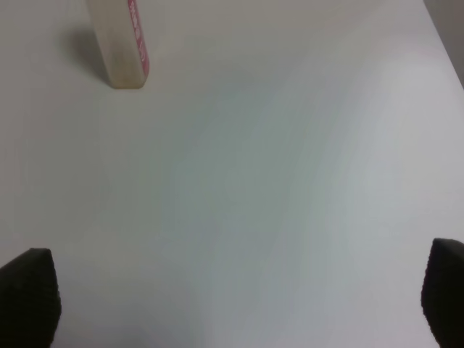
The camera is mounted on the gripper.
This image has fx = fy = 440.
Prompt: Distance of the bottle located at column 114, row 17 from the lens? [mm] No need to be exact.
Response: Roughly 423 millimeters from the viewpoint.

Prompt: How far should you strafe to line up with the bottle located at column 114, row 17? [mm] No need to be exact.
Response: Roughly 114 millimeters to the left for the bottle located at column 114, row 17.

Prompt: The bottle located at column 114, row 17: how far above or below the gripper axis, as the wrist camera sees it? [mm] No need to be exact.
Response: 54 millimeters up in the wrist view.

